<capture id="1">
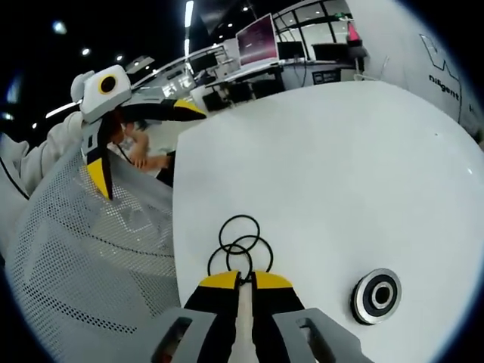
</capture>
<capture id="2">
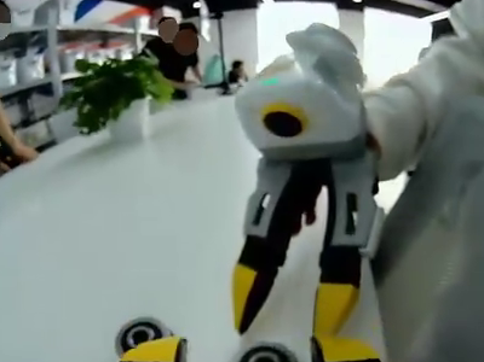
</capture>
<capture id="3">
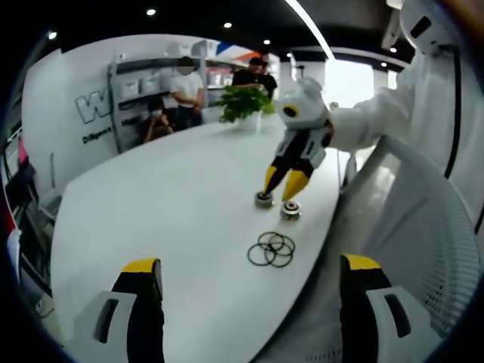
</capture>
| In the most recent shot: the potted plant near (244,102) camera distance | 82.4 cm |
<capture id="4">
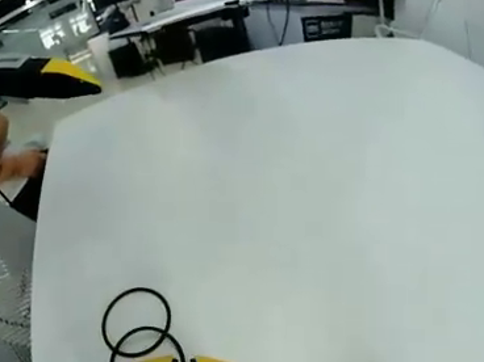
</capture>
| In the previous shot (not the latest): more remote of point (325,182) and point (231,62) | Point (231,62) |
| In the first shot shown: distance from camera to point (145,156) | 73.5 cm |
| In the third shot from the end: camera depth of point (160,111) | 137.0 cm |
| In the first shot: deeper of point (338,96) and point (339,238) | Point (338,96) |
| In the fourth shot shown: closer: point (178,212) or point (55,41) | Point (178,212) |
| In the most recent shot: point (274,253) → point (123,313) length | 9.6 cm |
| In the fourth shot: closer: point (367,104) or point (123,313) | Point (123,313) |
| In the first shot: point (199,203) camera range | 20.3 cm |
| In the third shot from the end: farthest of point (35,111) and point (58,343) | Point (35,111) |
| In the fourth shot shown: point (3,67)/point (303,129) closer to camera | Point (3,67) |
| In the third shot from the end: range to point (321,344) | 8.3 cm |
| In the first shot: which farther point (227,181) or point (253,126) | Point (253,126) |
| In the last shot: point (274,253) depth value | 16.3 cm |
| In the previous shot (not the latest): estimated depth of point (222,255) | 23.5 cm |
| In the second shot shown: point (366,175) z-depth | 14.8 cm |
